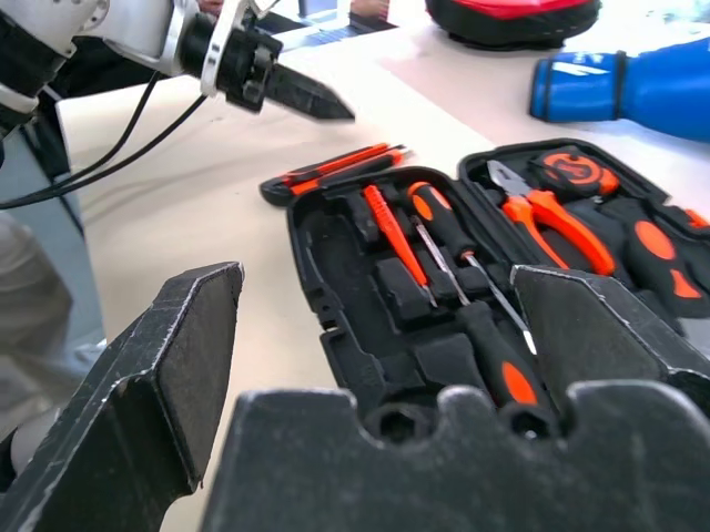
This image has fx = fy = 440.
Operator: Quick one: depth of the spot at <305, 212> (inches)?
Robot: 13.3 inches
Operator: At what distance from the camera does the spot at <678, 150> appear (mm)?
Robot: 367 millimeters
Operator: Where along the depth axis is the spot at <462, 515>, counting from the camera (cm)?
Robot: 4.2 centimeters
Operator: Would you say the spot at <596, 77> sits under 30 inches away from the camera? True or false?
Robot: True
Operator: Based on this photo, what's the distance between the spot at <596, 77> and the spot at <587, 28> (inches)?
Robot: 7.8 inches
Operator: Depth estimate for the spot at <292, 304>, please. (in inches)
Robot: 11.5 inches
